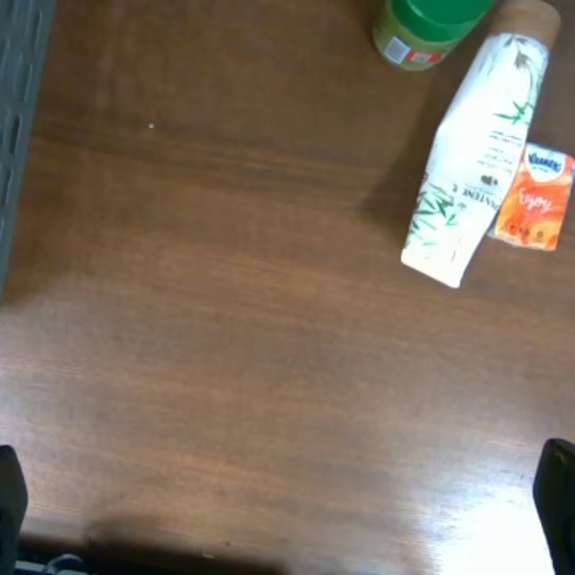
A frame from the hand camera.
> If only the right half of the picture were kept, would the tube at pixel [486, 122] be cropped out?
A) yes
B) no
B
> If the goal is to get the tube nearer the photo's vertical midline, should I tap its right or left side?
A) left
B) right
B
